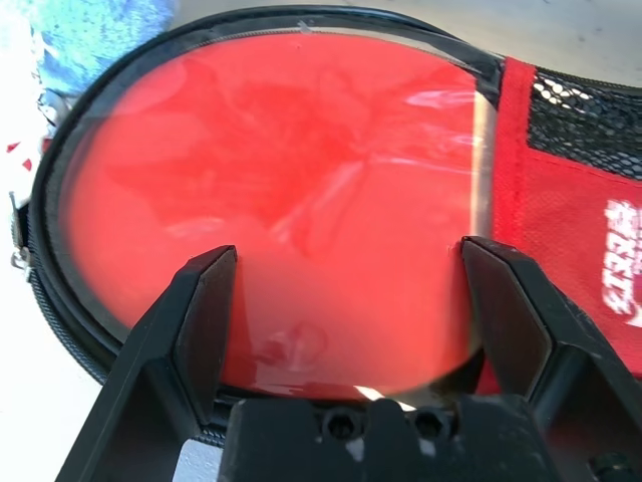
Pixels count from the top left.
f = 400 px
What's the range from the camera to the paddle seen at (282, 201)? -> about 13.7 cm
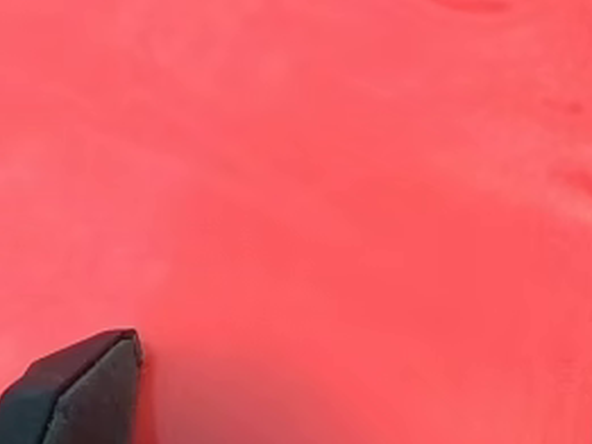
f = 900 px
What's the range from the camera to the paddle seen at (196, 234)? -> about 13.6 cm
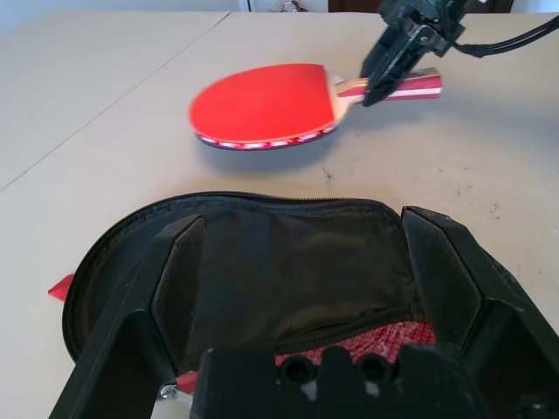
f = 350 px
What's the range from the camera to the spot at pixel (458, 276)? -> about 8.7 cm
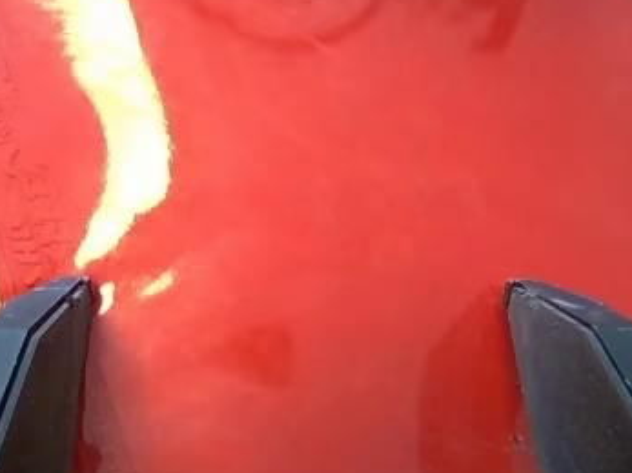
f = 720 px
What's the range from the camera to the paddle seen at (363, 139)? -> about 14.3 cm
